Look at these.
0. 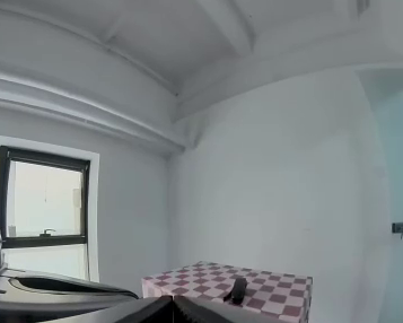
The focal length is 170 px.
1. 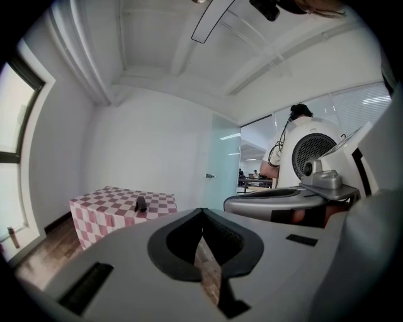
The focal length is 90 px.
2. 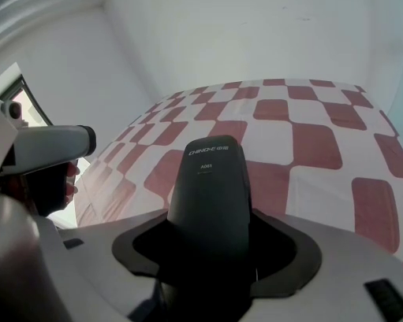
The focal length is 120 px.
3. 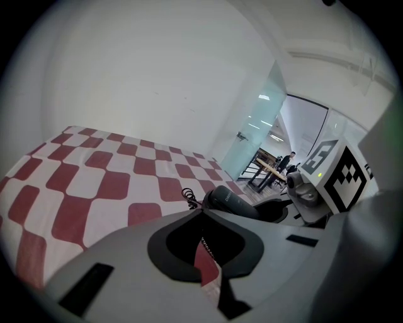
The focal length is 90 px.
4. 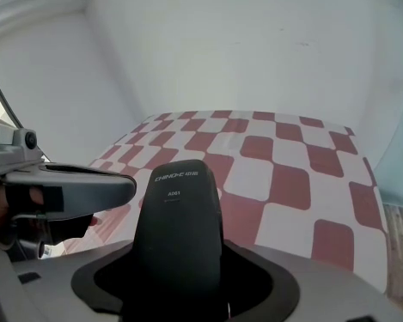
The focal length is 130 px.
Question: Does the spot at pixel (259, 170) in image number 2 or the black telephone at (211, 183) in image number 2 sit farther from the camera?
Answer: the spot at pixel (259, 170) in image number 2

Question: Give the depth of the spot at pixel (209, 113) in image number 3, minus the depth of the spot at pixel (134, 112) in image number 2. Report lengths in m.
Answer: -0.21 meters

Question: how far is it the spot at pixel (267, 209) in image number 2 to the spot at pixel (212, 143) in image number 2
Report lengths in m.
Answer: roughly 0.08 meters

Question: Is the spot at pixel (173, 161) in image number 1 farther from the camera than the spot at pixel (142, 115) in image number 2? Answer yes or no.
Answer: yes

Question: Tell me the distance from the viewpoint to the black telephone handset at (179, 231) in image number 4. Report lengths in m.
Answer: roughly 0.08 meters

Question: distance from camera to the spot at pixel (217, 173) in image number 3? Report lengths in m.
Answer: roughly 0.46 meters

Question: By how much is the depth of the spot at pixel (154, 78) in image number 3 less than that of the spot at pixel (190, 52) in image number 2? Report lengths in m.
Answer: 0.12 meters

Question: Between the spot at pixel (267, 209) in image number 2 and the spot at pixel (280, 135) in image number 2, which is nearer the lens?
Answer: the spot at pixel (267, 209) in image number 2

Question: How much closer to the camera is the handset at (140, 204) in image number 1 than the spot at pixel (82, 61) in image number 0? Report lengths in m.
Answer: 1.00 meters

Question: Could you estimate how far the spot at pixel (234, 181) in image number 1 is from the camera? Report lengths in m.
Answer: roughly 2.14 meters

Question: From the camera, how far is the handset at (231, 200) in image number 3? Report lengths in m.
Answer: roughly 0.13 meters

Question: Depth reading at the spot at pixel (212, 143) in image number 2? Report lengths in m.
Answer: roughly 0.11 meters

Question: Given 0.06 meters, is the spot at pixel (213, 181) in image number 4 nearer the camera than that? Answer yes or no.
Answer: no

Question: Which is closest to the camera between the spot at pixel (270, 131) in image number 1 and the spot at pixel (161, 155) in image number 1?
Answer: the spot at pixel (161, 155) in image number 1

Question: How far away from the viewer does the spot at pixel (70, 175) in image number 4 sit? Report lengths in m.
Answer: roughly 0.06 meters

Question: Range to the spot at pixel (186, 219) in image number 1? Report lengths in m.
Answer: roughly 0.07 meters

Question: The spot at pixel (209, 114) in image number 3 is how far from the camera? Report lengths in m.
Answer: roughly 1.05 meters

